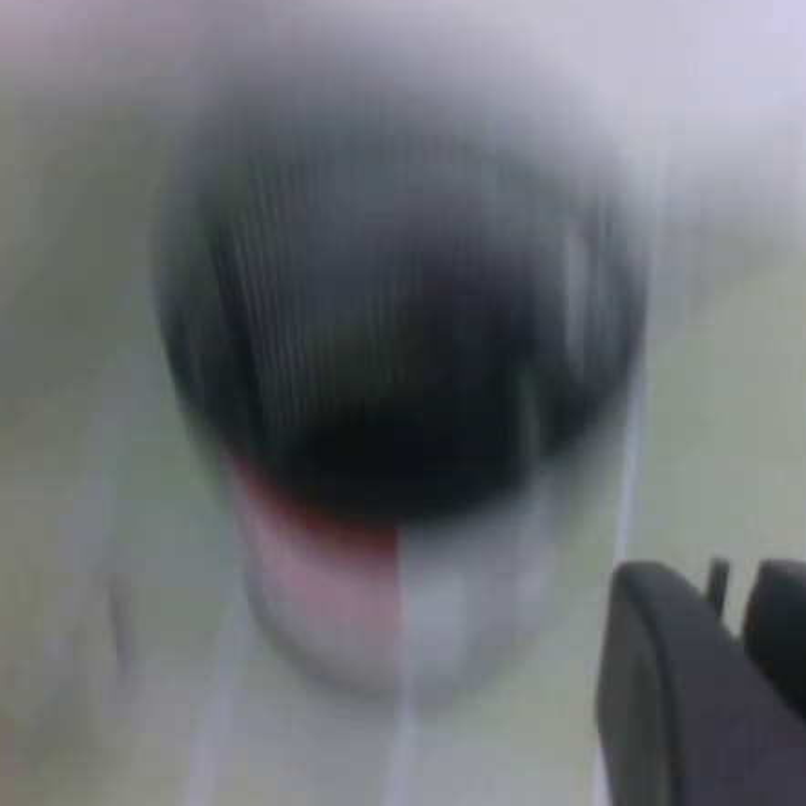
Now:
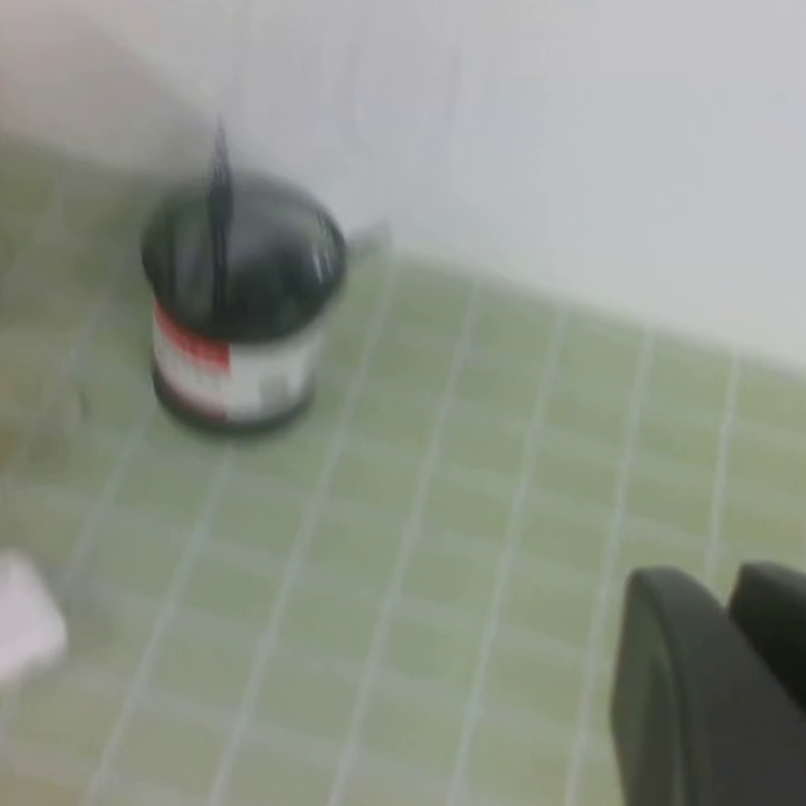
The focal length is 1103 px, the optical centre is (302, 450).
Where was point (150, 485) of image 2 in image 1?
[264, 793]
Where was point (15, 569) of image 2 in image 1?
out of view
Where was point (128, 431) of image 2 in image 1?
[208, 672]
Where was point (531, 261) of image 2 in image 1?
out of view
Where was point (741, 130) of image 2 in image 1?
out of view
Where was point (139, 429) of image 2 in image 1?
[228, 665]
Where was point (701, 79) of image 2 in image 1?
out of view
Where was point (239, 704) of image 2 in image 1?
out of view
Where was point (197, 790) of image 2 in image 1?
out of view
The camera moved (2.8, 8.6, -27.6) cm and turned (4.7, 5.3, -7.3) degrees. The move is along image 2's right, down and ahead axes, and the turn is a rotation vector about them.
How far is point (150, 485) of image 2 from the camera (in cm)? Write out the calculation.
Match in image 1: (264, 793)
Lens distortion: small
With the camera's turn undone = (264, 793) rotated by (-4.7, -5.3, 7.3) degrees = (108, 884)
Parallax in y = 884 - 485 = 399 px
Pixels from centre = 884 - 450 = 434 px
Depth = (focal length × move down - pixels from centre × move ahead) / parallax = (1103 × 8.6 - 434 × (-27.6)) / 399 = (9485.8 - (-11978.4)) / 399 = 21464.2 / 399 = 53.8 cm
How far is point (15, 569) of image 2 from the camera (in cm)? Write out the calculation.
Match in image 1: out of view, so can't triangulate
Depth by eye ≈ 48.1 cm
